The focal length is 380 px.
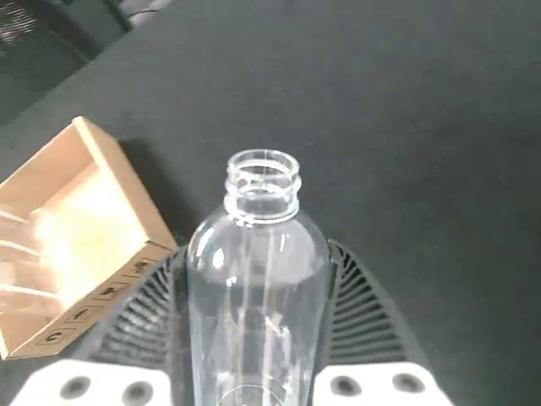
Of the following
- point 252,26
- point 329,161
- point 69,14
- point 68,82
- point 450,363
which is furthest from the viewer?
point 69,14

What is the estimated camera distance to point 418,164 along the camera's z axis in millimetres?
291

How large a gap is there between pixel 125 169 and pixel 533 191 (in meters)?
0.33

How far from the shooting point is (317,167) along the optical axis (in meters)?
0.32

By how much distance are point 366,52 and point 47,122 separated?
14.40 inches

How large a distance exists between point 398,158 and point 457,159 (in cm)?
4.1

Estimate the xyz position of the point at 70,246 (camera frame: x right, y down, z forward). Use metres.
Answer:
(-0.197, 0.049, 0.389)

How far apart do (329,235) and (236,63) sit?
7.76 inches

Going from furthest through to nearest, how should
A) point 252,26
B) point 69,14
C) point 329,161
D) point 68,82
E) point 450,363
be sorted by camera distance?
point 69,14, point 68,82, point 252,26, point 329,161, point 450,363

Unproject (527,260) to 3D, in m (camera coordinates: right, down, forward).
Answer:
(0.171, 0.041, 0.250)

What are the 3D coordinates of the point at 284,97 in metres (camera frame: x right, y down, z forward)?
(0.017, -0.091, 0.347)

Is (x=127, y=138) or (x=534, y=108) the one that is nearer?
(x=534, y=108)

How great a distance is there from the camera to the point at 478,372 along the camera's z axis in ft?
0.79

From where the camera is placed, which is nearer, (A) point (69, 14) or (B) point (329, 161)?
(B) point (329, 161)

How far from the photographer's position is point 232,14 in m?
0.40

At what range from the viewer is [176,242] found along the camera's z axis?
0.34m

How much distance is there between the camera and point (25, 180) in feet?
1.27

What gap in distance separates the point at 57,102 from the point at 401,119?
15.29 inches

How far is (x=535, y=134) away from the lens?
26.9 centimetres

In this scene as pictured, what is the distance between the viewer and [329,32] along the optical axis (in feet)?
1.15

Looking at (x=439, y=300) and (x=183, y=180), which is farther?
(x=183, y=180)

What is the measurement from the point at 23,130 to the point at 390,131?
42.3 cm

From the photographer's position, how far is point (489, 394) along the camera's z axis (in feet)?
0.78
